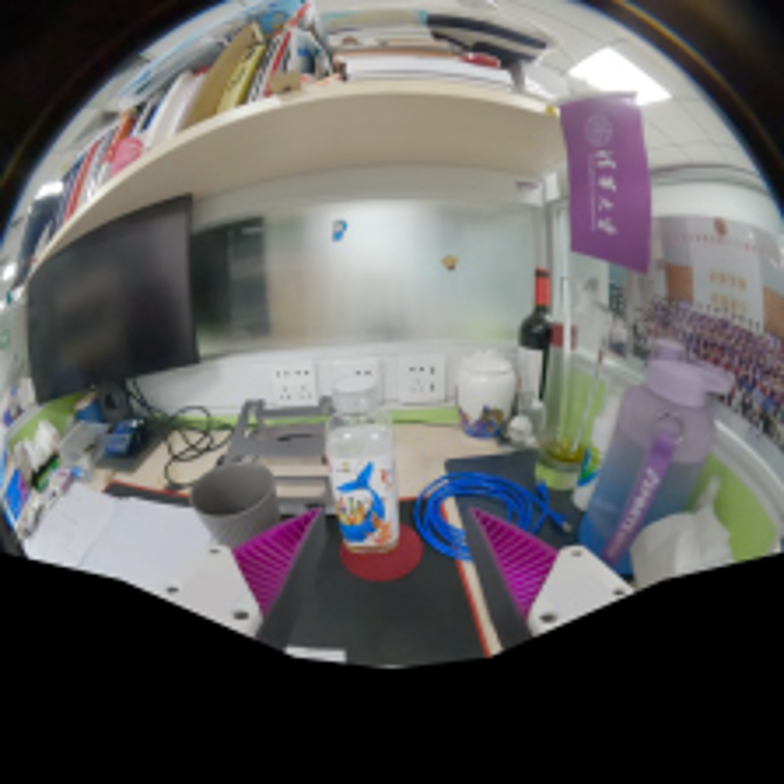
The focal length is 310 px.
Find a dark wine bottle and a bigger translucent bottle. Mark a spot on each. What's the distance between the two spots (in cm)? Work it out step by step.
Dark wine bottle: at (533, 330), depth ≈ 46.2 cm
Bigger translucent bottle: at (362, 446), depth ≈ 23.6 cm
Gap in the image plane ≈ 29.2 cm
Depth gap = 46.2 - 23.6 = 22.6 cm
Total distance = √(gap in the image plane² + depth gap²) = √(29.2² + 22.6²) = 36.9 cm
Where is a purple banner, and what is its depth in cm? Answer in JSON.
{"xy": [617, 204], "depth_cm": 17.7}
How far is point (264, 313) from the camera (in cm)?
52.3
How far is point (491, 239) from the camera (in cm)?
49.2
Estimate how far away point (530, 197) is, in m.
0.439
